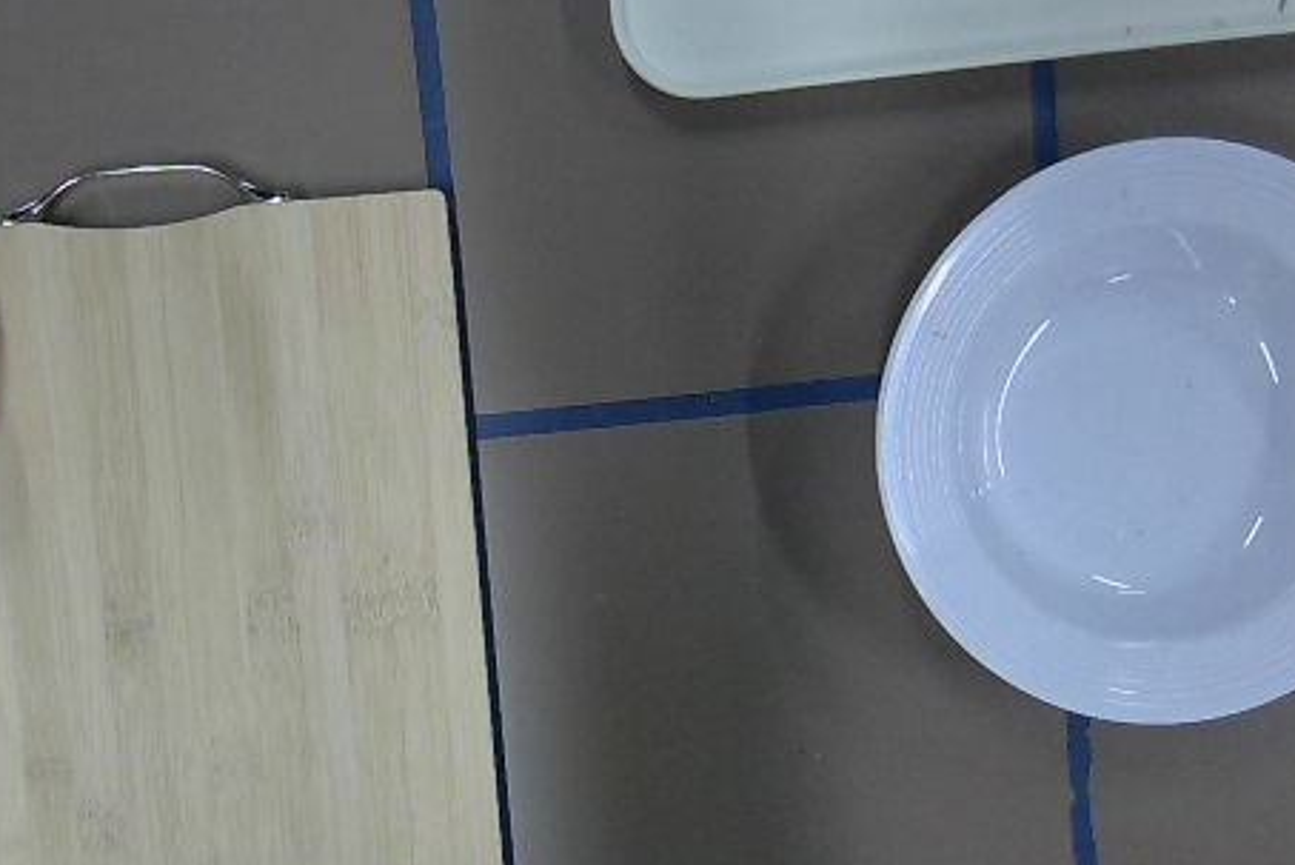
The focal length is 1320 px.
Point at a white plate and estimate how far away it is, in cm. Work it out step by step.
Pixel: (1128, 438)
Edge pixels: (1128, 144), (1128, 720)
Apparent span = 720 − 144 = 576 px
Real span ≈ 22.1 cm
Depth = focal length × real span / apparent span = 1320 × 22.1 / 576 = 50.6 cm
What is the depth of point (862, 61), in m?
0.521
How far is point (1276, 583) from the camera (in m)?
0.520
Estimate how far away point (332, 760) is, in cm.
53.7
